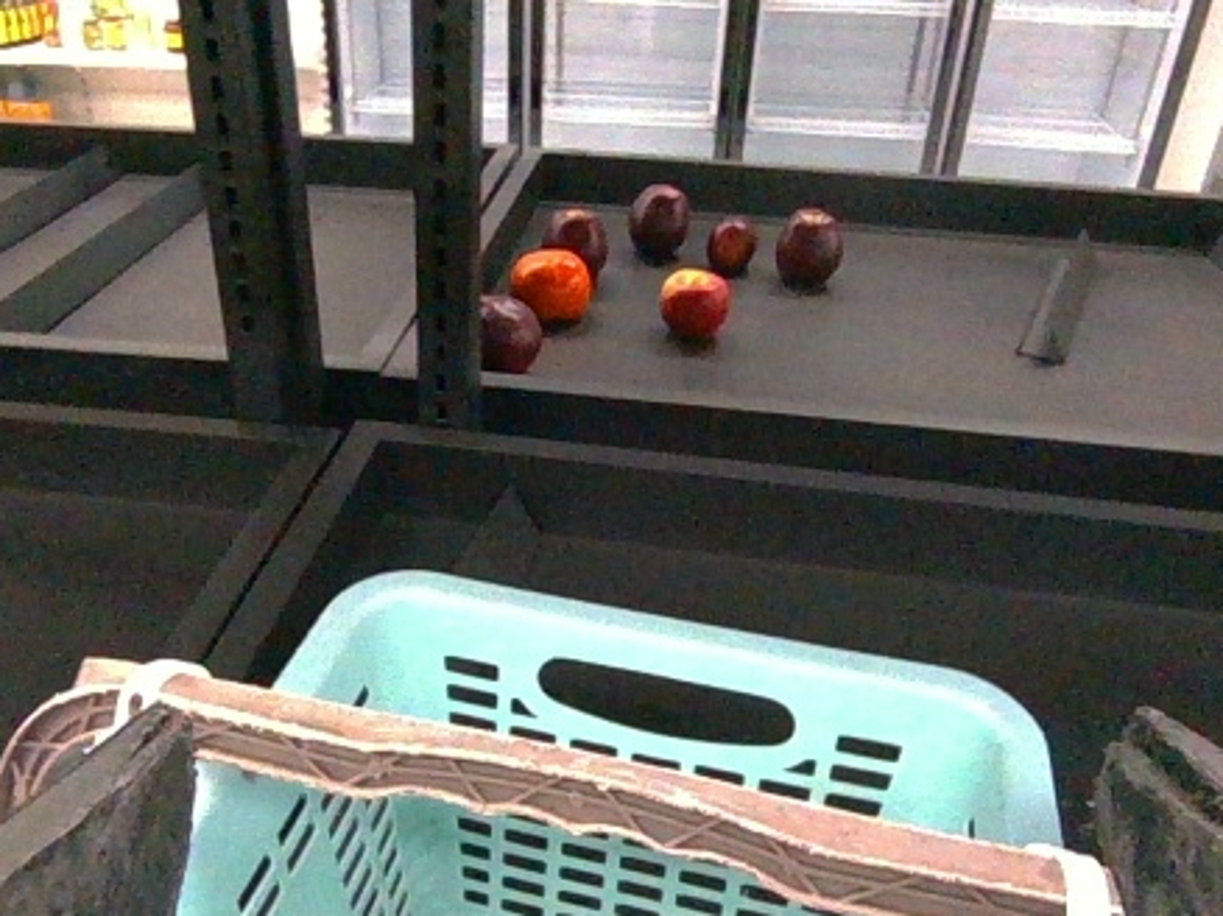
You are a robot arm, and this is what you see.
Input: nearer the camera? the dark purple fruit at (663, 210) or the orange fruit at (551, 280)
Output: orange fruit
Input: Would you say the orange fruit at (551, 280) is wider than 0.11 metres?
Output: no
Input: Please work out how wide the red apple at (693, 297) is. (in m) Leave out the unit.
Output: 0.08
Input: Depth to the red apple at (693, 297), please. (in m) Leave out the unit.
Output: 1.21
